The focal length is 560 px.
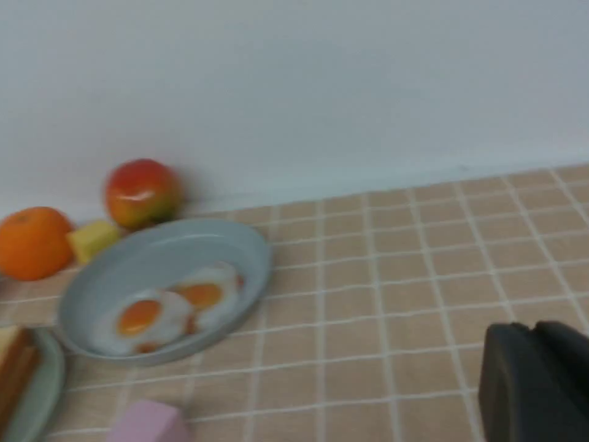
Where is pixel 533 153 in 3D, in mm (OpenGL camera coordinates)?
(250, 71, -582)

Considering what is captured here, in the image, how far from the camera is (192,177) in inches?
24.54

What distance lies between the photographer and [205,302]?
46.9 centimetres

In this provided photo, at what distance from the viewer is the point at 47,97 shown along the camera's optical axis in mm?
575

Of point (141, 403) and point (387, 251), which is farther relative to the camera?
point (387, 251)

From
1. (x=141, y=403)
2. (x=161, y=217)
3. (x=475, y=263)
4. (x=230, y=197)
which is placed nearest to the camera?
(x=141, y=403)

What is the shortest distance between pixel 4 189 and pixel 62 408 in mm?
331

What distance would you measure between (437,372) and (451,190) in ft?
0.788

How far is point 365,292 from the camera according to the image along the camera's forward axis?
460mm

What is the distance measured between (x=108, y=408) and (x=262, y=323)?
0.421ft

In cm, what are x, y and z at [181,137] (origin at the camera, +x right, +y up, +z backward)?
(-11.9, 8.8, -59.5)

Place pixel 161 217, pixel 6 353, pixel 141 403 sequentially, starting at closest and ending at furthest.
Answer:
pixel 141 403
pixel 6 353
pixel 161 217

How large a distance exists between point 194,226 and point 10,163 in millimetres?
230

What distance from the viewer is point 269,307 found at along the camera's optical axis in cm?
46.4

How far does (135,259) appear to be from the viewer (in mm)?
551

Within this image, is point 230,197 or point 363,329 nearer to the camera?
point 363,329

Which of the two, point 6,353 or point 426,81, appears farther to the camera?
point 426,81

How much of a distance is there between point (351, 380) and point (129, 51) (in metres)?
0.373

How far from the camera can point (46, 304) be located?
1.715ft

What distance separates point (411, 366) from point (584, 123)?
13.39 inches

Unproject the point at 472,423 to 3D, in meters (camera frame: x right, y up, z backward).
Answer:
(0.110, -0.125, -0.342)

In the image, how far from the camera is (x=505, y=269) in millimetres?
454

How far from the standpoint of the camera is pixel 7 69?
56.0 centimetres
